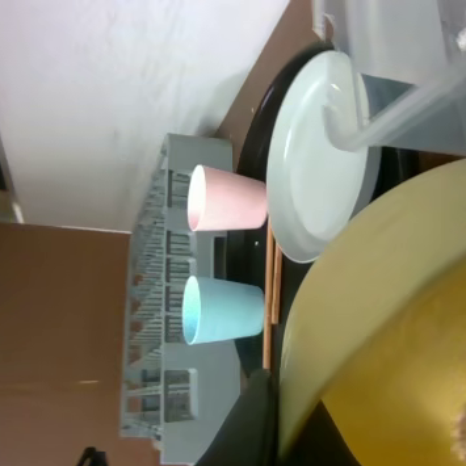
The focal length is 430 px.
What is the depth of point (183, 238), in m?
0.609
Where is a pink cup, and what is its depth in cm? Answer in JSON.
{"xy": [227, 196], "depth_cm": 47.8}
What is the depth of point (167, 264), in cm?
58.6
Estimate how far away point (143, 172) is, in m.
0.923
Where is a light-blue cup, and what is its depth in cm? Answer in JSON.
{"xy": [222, 302], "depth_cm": 45.9}
